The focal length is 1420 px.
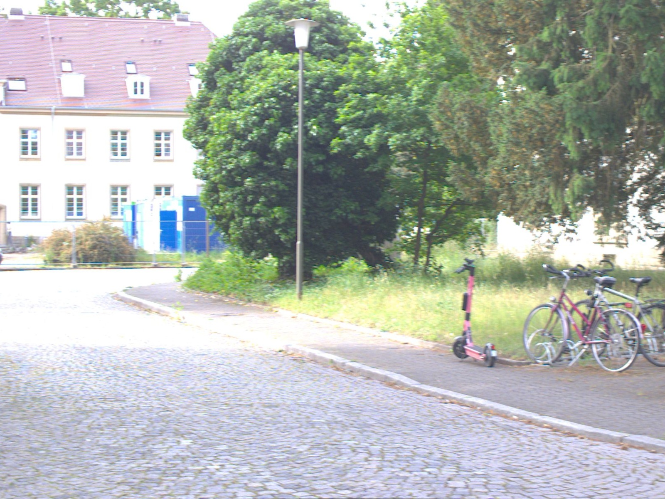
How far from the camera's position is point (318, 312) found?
25296 millimetres

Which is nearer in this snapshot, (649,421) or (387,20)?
(649,421)

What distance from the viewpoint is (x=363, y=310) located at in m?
23.8

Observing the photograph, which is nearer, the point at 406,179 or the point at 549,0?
the point at 549,0

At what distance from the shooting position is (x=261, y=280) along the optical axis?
3282cm

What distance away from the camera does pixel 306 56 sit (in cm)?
3035

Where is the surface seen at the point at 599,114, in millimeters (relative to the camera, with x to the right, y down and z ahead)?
(3943, -1983, 20937)

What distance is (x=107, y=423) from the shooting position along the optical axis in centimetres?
1140

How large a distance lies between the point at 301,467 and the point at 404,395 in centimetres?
478

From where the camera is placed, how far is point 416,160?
1273 inches

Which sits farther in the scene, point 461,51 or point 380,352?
point 461,51

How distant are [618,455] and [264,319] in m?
14.9

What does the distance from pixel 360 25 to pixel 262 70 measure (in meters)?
2.51

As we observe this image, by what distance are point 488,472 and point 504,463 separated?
0.55 m

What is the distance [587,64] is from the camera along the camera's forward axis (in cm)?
2246

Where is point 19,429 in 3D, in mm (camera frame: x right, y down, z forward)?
(-2467, 1407, 11261)

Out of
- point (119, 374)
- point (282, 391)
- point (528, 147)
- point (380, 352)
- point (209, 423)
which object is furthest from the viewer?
point (528, 147)

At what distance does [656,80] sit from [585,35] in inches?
105

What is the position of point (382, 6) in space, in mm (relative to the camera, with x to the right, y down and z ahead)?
(1088, -5287, 31173)

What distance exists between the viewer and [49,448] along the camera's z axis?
400 inches

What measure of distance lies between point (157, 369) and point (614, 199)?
8.91m

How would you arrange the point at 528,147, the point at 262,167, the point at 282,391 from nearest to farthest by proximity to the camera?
the point at 282,391 < the point at 528,147 < the point at 262,167

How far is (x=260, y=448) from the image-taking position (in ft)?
33.0
